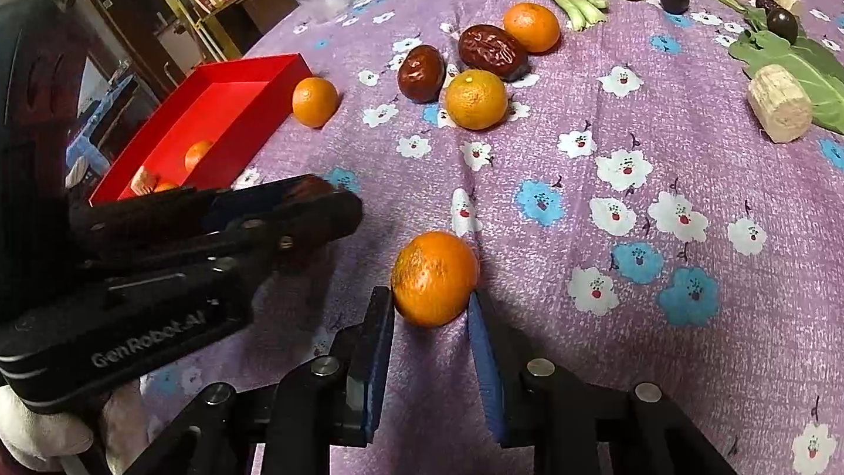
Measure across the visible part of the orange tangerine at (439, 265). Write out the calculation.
Real span: about 3.4 cm
Endpoints: (410, 322), (455, 235)
Span in the image = sqrt((455 - 410)^2 + (322 - 235)^2) = 98 px
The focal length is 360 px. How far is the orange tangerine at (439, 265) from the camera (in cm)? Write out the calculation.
Distance from the camera = focal length * real span / span in the image = 360 * 3.4 / 98 = 12.5 cm
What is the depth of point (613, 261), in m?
0.124
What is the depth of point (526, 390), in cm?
7.2
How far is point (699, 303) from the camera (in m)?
0.100
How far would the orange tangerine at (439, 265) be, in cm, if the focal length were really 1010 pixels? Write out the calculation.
Distance from the camera = focal length * real span / span in the image = 1010 * 3.4 / 98 = 35.0 cm
